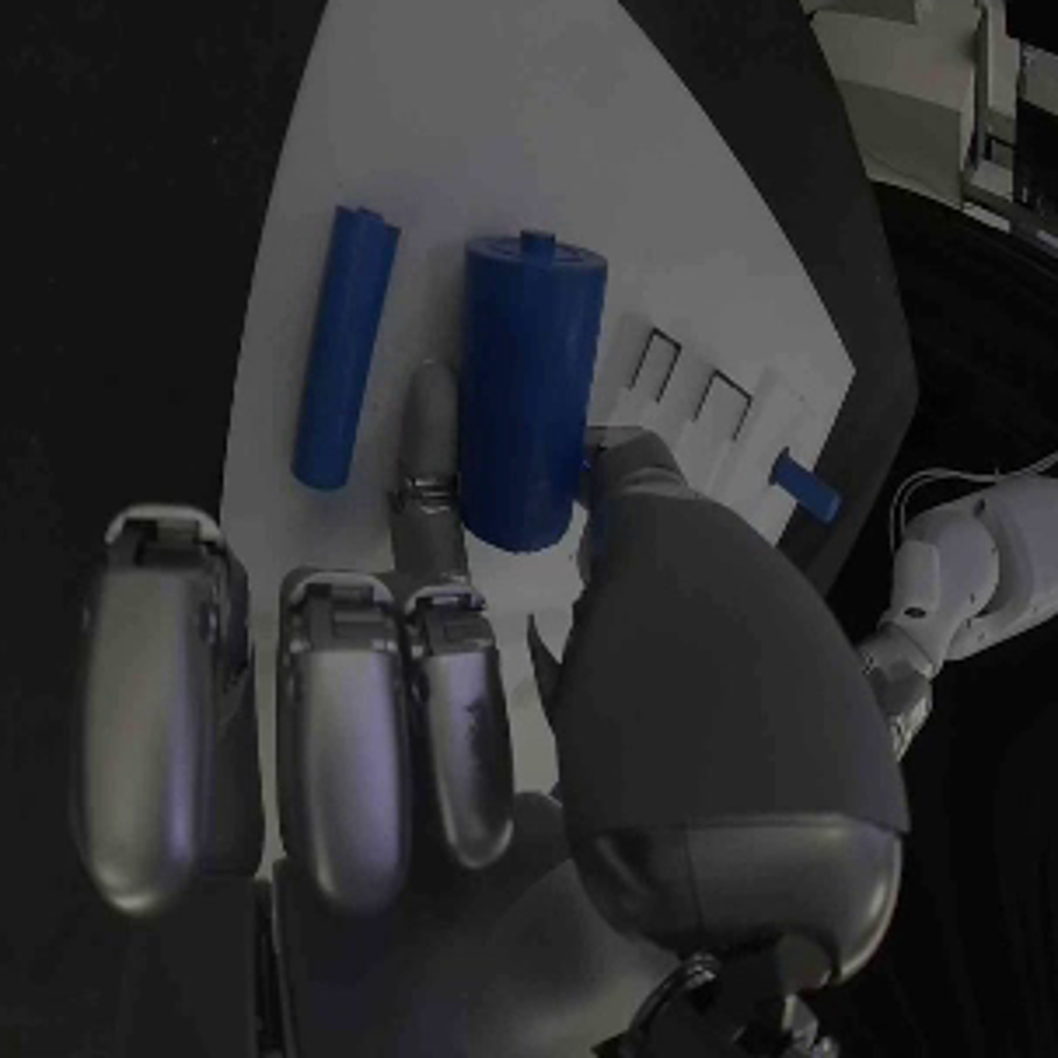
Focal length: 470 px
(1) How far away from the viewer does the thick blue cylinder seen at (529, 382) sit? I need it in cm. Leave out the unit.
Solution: 10.7
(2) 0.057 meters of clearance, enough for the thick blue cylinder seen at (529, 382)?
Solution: yes
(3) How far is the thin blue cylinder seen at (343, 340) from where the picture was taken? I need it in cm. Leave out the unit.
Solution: 9.3
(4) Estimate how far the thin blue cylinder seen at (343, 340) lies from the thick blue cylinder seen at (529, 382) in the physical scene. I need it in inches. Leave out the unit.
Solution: 1.7
